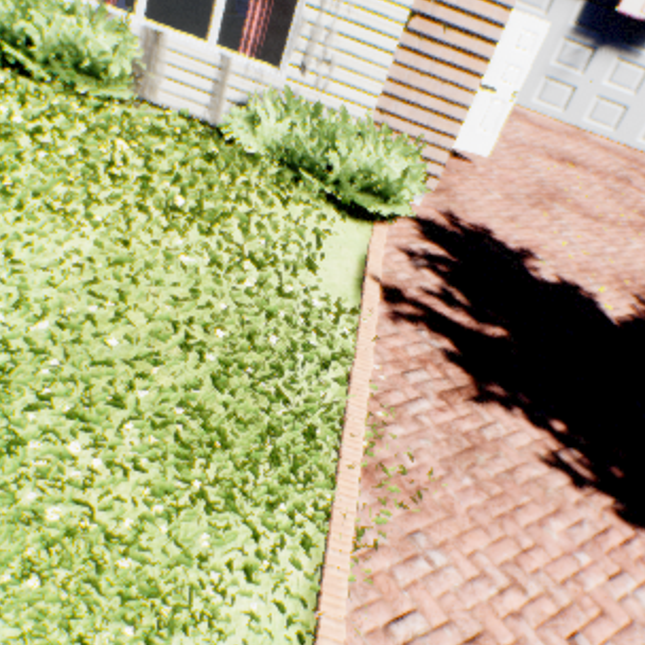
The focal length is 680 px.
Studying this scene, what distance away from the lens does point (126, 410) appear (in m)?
5.17

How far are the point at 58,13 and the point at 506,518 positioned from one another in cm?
729

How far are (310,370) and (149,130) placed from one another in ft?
10.9

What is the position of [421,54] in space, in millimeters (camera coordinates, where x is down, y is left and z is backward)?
(-3308, -1213, -8714)

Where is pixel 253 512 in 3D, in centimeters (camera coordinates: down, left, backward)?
(138, 50, -481)

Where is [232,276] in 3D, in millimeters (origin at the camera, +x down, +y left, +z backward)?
(-436, 913, -6827)

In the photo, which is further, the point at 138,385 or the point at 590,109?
the point at 590,109

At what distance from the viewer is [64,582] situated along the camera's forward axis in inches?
155

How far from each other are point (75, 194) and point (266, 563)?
166 inches

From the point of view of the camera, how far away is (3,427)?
462cm

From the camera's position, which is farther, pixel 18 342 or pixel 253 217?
pixel 253 217

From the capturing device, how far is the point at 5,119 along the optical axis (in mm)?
7042

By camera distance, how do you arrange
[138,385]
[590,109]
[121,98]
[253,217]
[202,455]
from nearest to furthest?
[202,455] → [138,385] → [253,217] → [121,98] → [590,109]

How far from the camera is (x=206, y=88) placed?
8.71m

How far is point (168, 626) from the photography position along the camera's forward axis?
396 centimetres

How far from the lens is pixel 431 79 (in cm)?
884

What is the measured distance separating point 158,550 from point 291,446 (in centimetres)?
137

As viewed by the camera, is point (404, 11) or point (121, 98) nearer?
point (404, 11)

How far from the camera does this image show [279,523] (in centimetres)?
477

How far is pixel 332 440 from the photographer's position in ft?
18.3

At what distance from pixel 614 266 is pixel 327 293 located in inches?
214

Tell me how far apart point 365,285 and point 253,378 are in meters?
2.16

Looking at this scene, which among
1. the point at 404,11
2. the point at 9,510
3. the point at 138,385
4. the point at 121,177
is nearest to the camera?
the point at 9,510
